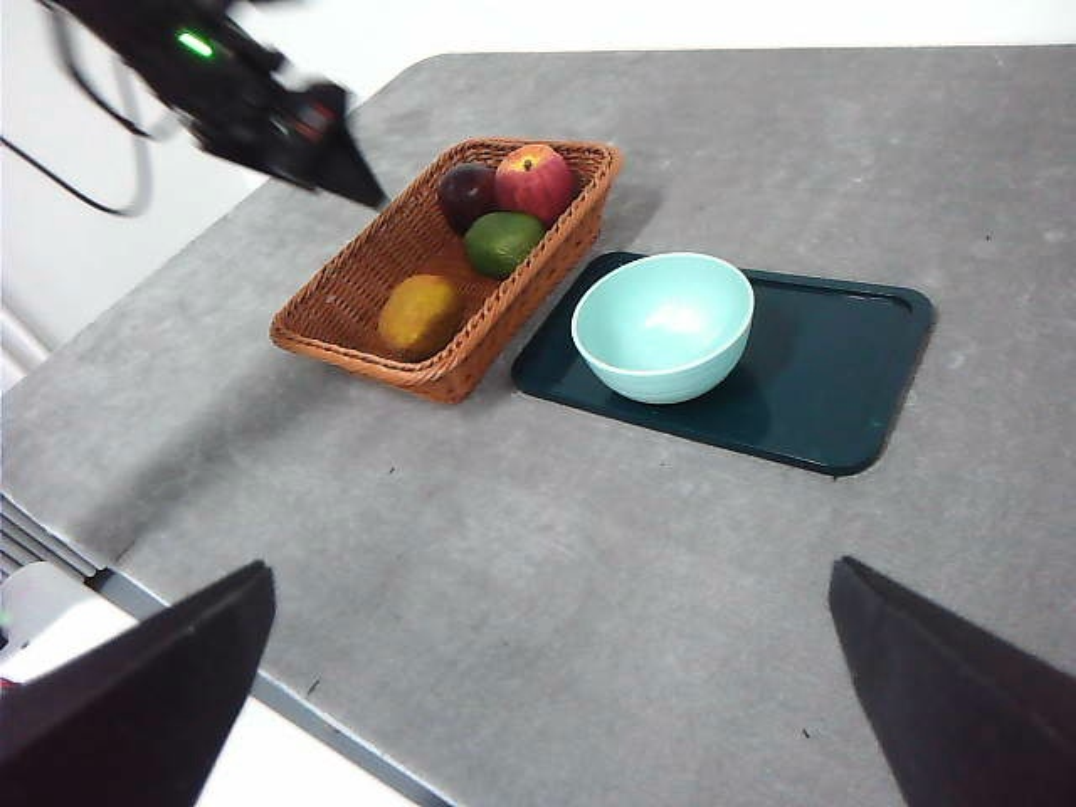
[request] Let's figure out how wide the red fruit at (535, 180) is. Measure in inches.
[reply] 2.7
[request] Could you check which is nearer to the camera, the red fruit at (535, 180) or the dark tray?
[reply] dark tray
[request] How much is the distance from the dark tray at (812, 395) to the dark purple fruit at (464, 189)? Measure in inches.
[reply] 13.9
